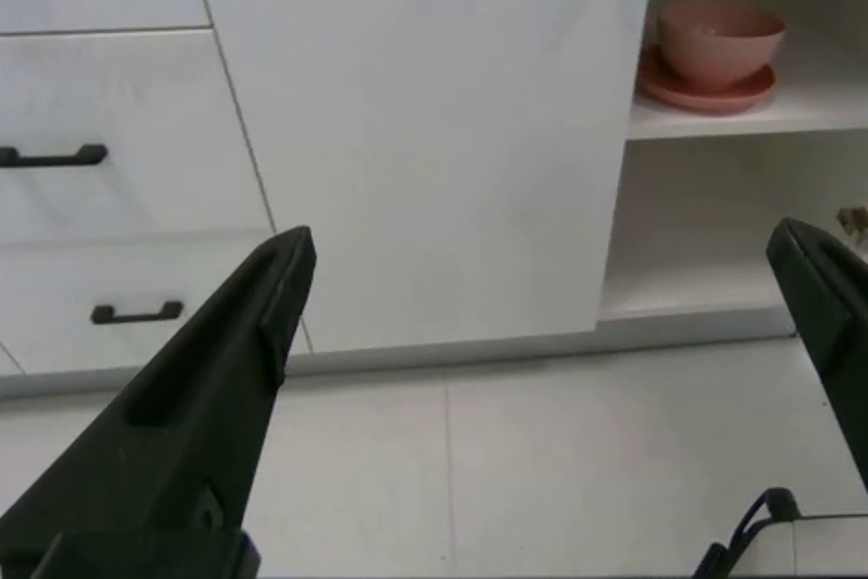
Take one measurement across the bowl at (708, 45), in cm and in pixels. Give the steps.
Physical span ≈ 12.9 cm
Opposite edges: (660, 45), (778, 45)
Span in pixels = 778 − 660 = 118 px
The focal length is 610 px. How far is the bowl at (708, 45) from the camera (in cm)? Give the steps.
Distance from the camera = focal length × physical span / span in pixels = 610 × 12.9 / 118 = 66.7 cm
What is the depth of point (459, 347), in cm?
89.3
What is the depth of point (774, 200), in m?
1.012
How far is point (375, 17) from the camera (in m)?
0.537
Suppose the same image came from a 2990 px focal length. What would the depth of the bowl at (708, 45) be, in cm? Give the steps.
Distance from the camera = focal length × physical span / span in pixels = 2990 × 12.9 / 118 = 326.9 cm
